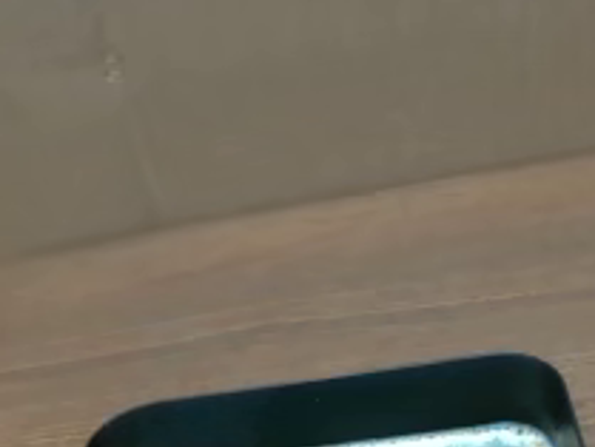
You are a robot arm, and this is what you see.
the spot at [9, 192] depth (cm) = 64.7
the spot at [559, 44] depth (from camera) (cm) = 57.5
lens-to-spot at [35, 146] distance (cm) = 62.9
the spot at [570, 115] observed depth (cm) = 59.6
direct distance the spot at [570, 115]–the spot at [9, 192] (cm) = 38.3
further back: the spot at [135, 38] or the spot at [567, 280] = spot at [135, 38]
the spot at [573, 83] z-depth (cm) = 58.6
